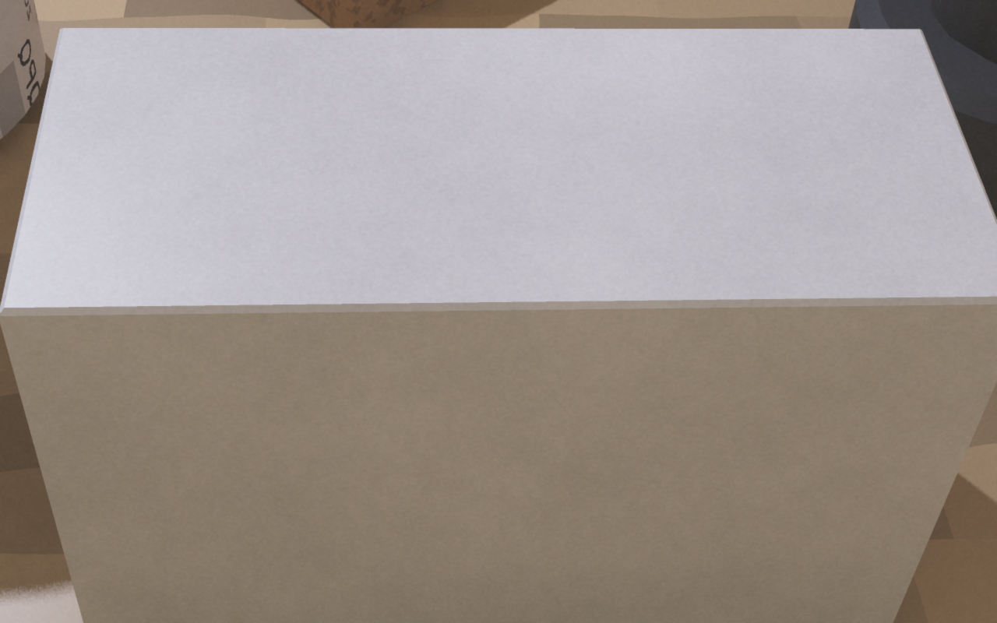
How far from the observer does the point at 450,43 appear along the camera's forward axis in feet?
0.837

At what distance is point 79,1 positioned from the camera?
0.403m

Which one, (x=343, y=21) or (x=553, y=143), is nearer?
(x=553, y=143)

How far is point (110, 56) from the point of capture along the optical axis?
249 mm

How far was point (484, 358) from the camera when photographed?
0.734 ft

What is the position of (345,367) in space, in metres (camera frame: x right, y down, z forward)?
(-0.022, 0.008, 0.223)

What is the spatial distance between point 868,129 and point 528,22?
175mm

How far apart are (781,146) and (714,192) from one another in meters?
0.016

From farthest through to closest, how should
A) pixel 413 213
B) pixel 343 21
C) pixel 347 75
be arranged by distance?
pixel 343 21 → pixel 347 75 → pixel 413 213

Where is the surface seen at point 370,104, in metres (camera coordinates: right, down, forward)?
(-0.020, -0.032, 0.244)

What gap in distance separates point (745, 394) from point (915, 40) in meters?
0.072

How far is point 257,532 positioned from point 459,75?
0.263 feet

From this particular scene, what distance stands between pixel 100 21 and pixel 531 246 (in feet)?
0.701

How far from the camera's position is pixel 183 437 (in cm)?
23.3

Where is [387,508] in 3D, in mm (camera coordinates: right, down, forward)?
(-18, 31, 249)

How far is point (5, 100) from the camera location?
354 millimetres

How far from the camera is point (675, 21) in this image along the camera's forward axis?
409 mm

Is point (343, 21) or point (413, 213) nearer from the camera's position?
point (413, 213)

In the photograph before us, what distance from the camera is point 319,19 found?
1.321 feet

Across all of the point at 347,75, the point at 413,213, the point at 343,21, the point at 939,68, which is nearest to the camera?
the point at 413,213

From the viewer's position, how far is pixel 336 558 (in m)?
0.258

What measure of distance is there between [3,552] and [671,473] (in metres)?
0.127
